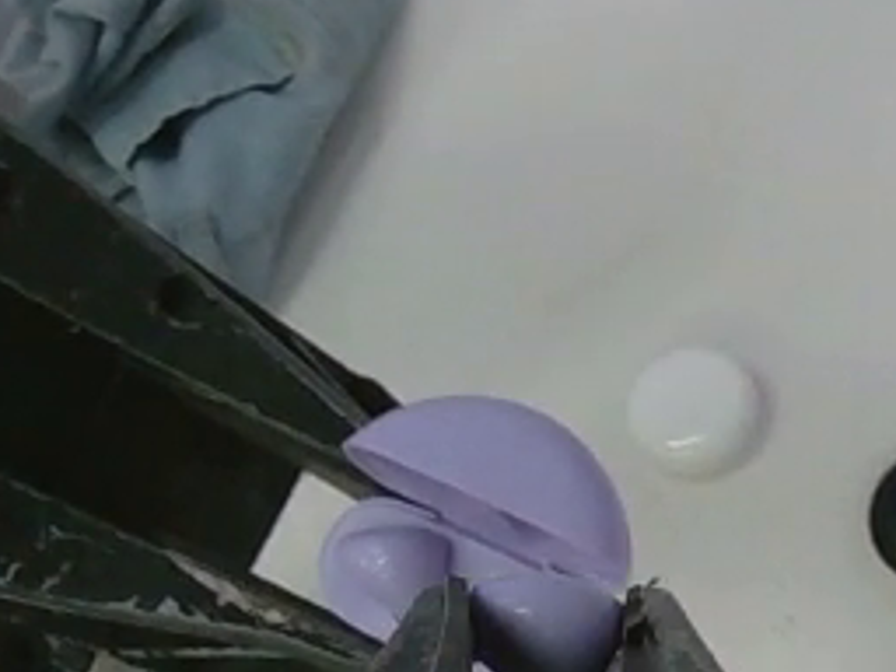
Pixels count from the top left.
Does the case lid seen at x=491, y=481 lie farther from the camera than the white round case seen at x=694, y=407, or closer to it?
closer
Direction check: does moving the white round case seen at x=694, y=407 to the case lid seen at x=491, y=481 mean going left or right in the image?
left
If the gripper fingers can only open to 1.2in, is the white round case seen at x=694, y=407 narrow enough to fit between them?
no
